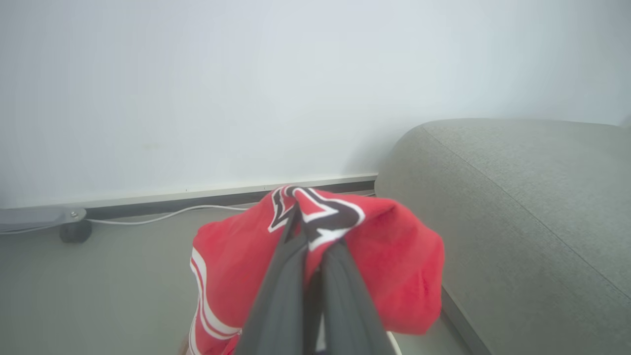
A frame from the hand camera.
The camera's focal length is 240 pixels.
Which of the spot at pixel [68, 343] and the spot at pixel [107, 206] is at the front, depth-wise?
the spot at pixel [68, 343]
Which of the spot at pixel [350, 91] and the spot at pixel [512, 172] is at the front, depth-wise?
the spot at pixel [512, 172]
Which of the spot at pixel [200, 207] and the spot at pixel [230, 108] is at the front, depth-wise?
the spot at pixel [230, 108]
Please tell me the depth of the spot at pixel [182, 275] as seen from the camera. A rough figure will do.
55 cm
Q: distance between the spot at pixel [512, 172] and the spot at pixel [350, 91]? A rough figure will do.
39 cm
